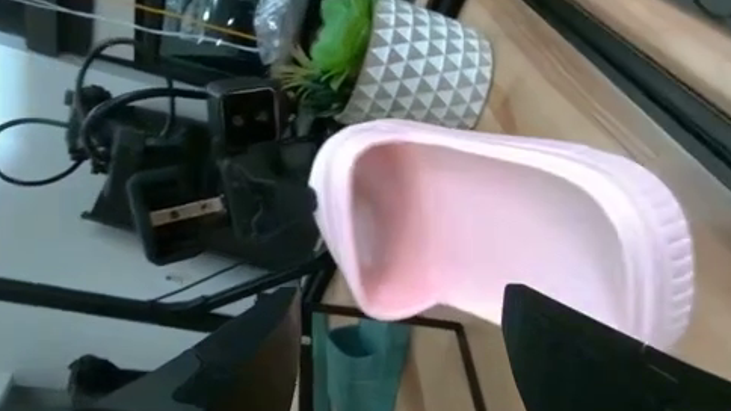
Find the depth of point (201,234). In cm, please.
32 cm.
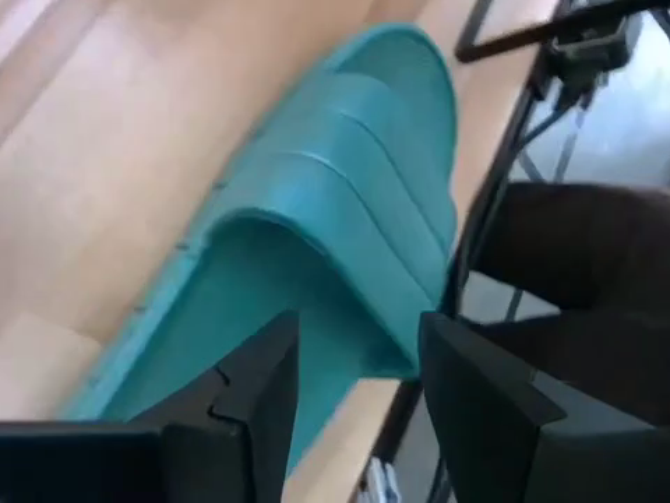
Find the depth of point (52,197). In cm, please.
15 cm.
